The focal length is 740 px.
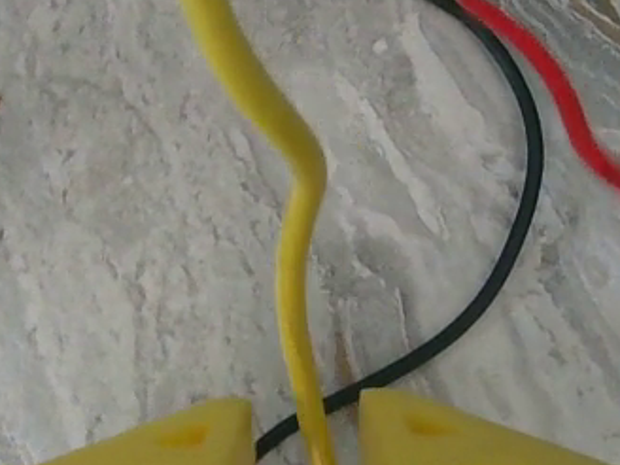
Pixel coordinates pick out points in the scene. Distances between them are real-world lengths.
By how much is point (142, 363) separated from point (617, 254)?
3.20 inches

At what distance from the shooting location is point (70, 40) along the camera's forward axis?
0.13 m

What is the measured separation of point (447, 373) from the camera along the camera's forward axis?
0.12 meters

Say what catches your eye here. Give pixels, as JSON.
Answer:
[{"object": "black cable", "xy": [533, 171]}, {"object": "yellow cable", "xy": [231, 36]}]

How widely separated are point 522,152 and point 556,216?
0.040 feet

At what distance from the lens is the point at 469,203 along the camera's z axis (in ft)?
0.41

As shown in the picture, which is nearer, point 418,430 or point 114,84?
point 418,430

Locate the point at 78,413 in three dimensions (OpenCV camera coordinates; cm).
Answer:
(-3.9, 3.0, 12.6)

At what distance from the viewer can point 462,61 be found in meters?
0.13

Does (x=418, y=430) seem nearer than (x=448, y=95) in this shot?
Yes

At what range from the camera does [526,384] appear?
0.12 meters

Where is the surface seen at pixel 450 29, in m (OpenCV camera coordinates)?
(0.025, -0.036, 0.129)

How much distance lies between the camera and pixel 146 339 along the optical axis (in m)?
0.13

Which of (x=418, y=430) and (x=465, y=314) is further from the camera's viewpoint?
(x=465, y=314)

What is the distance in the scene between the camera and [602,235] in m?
0.12

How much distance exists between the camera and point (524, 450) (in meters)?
0.08

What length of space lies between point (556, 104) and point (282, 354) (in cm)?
6.4

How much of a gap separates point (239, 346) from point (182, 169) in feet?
0.10
